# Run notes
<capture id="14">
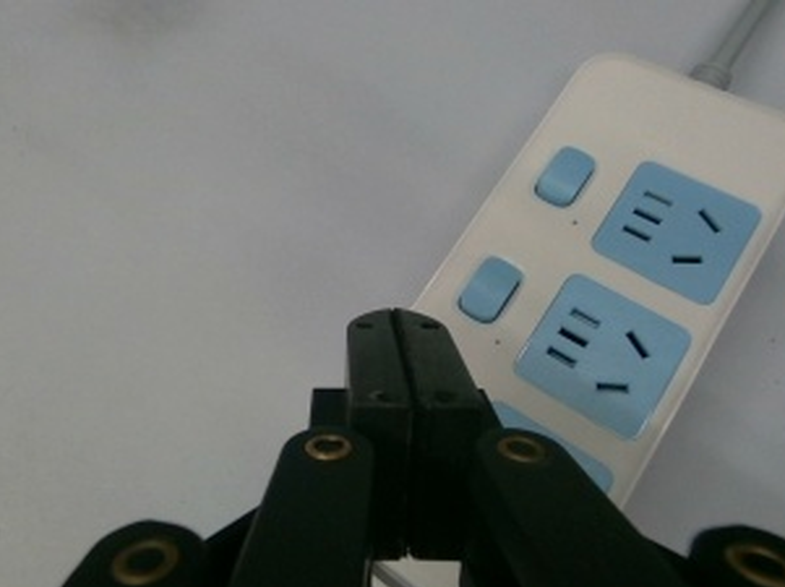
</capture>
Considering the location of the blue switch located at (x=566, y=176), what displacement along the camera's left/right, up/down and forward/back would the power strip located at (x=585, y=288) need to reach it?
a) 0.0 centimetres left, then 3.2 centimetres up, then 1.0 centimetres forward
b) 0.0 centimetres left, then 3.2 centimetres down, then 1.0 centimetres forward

a)

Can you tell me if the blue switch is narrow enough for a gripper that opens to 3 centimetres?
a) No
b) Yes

b)

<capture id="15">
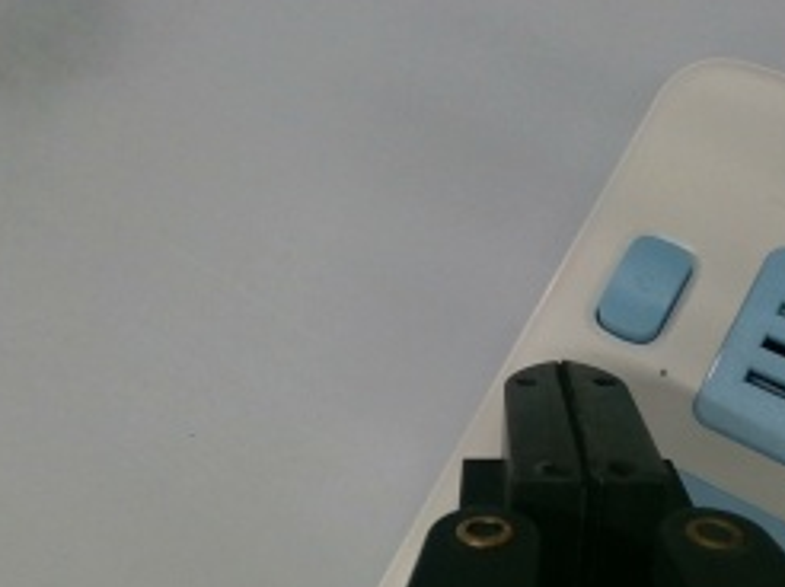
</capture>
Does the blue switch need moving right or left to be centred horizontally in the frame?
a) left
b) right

a)

